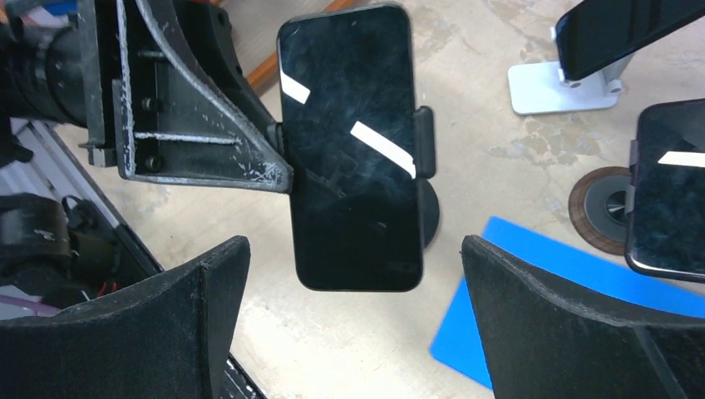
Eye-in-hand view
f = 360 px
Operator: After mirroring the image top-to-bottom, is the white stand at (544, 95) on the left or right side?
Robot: Right.
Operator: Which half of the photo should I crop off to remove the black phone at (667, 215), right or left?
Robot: Right.
